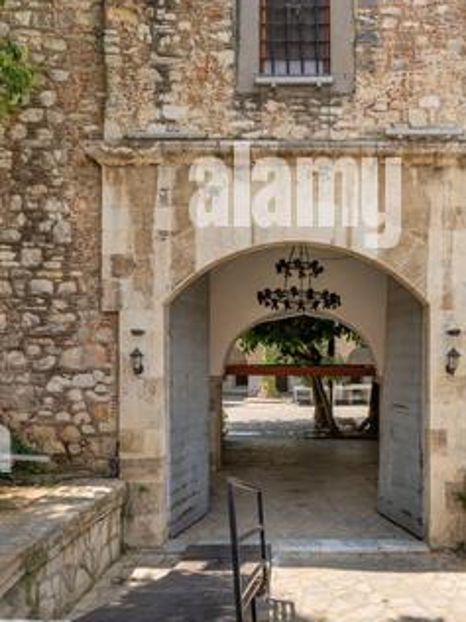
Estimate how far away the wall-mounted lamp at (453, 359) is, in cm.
723.0
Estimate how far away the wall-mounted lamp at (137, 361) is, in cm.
723.4
